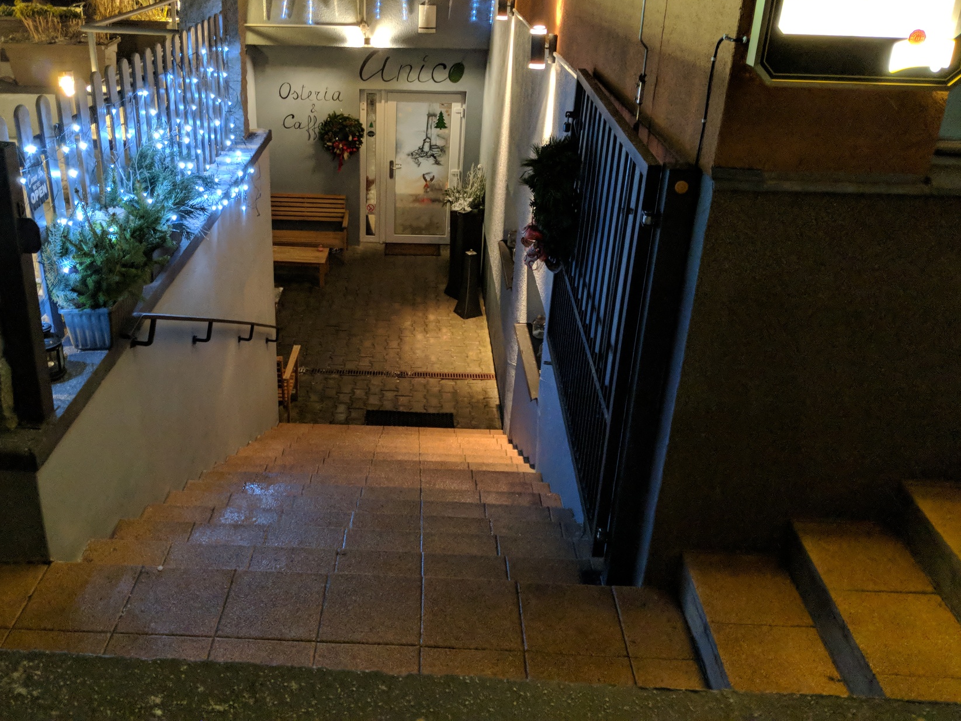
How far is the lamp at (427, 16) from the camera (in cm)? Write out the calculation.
Edge pixels: (425, 0), (424, 33)
Actual size ≈ 39.2 cm
Size in pixels = √((425 − 424)² + (33 − 0)²) = 33 px
Focal length ≈ 870 px
Distance from the camera = focal length × actual size ÷ size in pixels = 870 × 39.2 ÷ 33 = 1033.5 cm
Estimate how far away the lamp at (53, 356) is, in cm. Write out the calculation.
Edge pixels: (49, 325), (56, 380)
Actual size ≈ 19.9 cm
Size in pixels = √((56 − 49)² + (380 − 325)²) = 55 px
Distance from the camera = focal length × actual size ÷ size in pixels = 870 × 19.9 ÷ 55 = 314.8 cm
